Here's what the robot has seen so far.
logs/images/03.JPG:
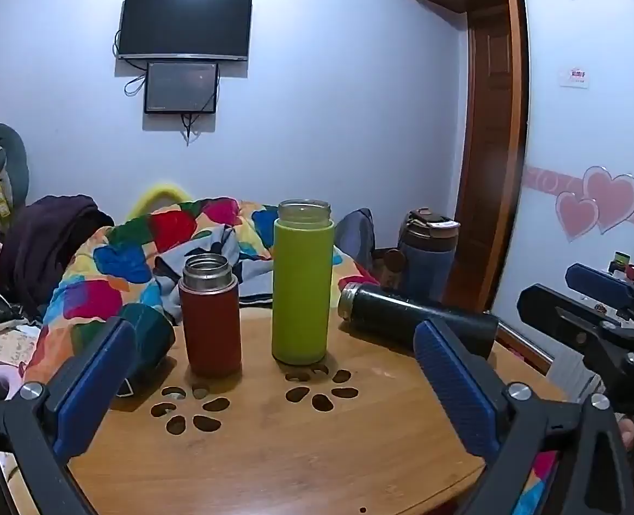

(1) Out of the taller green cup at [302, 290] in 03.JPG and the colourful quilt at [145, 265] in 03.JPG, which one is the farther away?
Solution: the colourful quilt
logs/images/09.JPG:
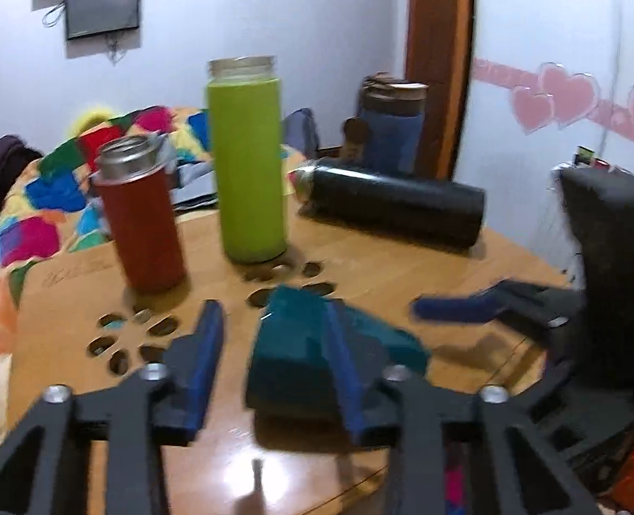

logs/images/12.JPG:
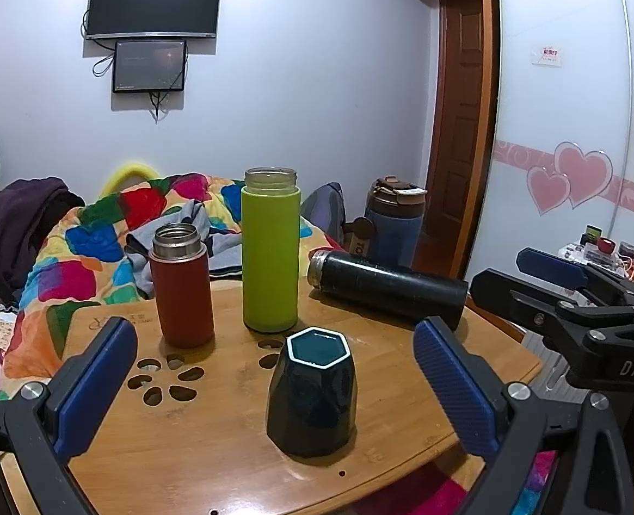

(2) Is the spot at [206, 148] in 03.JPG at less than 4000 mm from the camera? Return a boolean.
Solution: true
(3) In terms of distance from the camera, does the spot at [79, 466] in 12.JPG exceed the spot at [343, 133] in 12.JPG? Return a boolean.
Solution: false
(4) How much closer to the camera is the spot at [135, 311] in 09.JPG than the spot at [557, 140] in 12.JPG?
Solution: 851 mm
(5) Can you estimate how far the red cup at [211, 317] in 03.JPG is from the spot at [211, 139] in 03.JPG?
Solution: 1707 mm
